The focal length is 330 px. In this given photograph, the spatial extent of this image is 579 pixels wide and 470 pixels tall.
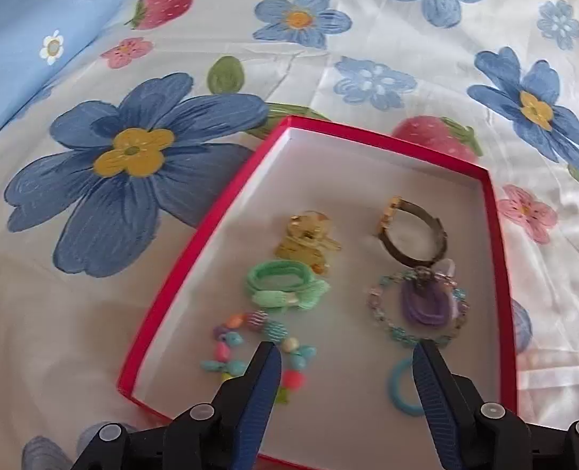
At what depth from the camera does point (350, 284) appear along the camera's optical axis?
22.1 centimetres

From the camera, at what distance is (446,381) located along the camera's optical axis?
0.08 metres

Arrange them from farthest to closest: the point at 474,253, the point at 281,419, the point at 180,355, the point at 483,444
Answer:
1. the point at 474,253
2. the point at 180,355
3. the point at 281,419
4. the point at 483,444

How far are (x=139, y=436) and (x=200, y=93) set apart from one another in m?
0.37

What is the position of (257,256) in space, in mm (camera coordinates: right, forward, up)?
(-23, 234, -15)

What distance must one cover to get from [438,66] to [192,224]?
447 millimetres

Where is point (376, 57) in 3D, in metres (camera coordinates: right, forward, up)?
(0.117, 0.429, 0.267)

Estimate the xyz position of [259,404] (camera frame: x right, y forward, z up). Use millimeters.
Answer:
(-10, 86, -48)

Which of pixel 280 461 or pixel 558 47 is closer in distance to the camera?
pixel 280 461

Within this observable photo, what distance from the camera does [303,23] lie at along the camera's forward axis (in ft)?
1.40

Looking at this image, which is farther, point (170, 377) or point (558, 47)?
point (558, 47)

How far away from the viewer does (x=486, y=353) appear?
0.588 ft

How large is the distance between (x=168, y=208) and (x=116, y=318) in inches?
3.89

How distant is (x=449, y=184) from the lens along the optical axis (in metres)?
0.30

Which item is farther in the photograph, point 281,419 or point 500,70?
point 500,70

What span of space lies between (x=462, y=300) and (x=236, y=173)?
205 millimetres

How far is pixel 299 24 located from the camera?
1.398ft

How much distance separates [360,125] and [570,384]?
340 mm

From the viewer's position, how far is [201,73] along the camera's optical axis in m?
0.38

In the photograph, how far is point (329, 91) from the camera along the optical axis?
0.40 m

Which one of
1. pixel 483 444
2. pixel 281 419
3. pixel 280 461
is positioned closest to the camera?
pixel 483 444

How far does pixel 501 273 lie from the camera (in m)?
0.20

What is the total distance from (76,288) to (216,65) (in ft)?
1.06
